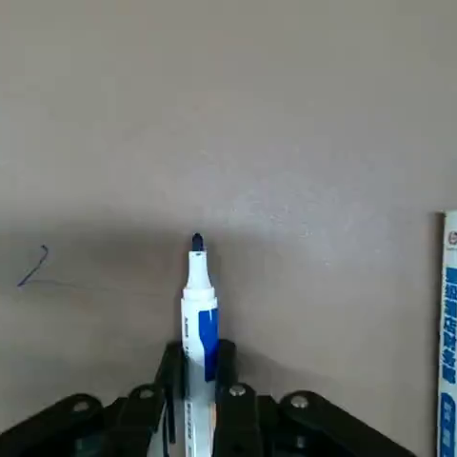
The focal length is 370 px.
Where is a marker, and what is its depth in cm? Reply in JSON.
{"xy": [198, 305], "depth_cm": 14.2}
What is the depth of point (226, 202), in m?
0.158
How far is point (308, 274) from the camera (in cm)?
15.9
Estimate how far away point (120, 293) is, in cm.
15.5
